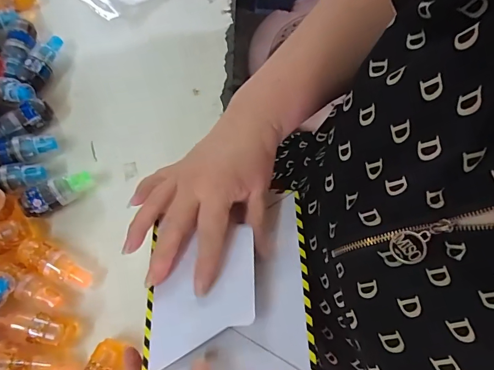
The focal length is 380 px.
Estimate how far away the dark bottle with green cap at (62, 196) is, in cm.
41.4
